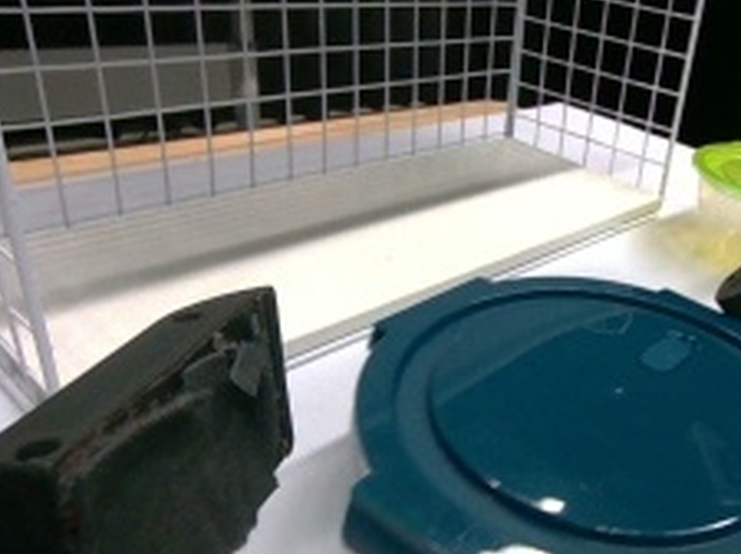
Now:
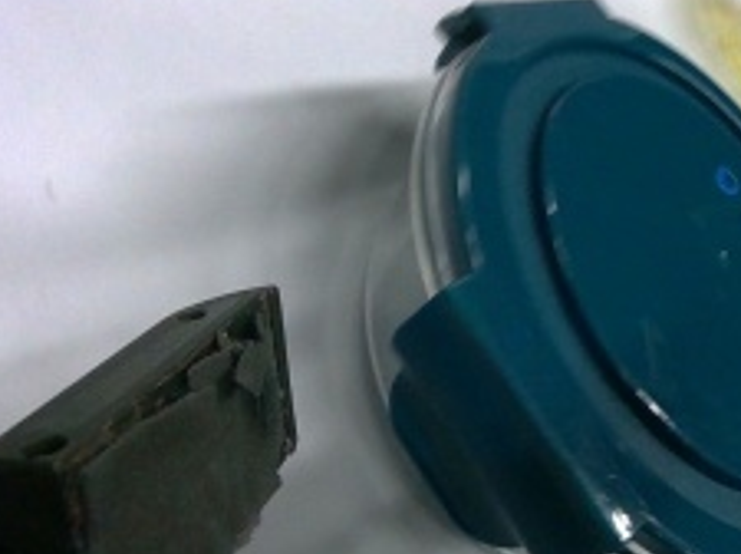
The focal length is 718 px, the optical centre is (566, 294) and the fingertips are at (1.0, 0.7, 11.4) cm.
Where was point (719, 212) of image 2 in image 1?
[612, 360]
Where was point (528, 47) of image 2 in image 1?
[422, 329]
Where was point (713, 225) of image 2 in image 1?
[605, 370]
